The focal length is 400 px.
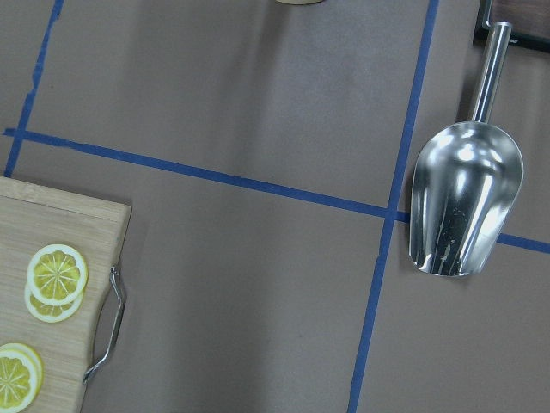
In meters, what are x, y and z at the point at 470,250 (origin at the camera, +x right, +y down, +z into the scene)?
(0.182, 0.043, 0.372)

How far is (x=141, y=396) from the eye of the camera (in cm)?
39.3

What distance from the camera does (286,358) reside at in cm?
39.3

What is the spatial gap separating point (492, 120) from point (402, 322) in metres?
0.225

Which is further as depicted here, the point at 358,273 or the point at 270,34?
the point at 270,34

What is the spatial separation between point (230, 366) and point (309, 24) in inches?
14.30

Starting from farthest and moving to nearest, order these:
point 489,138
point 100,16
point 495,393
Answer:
point 100,16, point 495,393, point 489,138

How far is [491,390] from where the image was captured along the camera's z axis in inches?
15.11

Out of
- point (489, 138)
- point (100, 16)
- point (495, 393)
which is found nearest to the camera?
point (489, 138)

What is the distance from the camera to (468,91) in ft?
1.353

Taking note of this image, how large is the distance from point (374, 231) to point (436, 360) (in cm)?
13.9

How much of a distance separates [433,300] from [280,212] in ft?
0.575

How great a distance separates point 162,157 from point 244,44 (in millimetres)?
148

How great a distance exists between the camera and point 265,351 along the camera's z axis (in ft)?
1.293

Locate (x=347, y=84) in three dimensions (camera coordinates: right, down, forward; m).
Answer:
(0.075, -0.126, 0.416)

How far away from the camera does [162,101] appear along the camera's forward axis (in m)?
0.421

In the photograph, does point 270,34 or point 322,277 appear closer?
point 322,277

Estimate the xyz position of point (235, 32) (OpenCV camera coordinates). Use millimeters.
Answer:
(-43, -185, 426)

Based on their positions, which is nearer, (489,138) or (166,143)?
(489,138)

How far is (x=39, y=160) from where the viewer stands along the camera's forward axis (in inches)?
16.53

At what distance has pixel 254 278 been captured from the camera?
0.401 m

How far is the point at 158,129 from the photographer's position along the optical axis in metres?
0.419

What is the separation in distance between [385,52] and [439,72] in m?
0.060
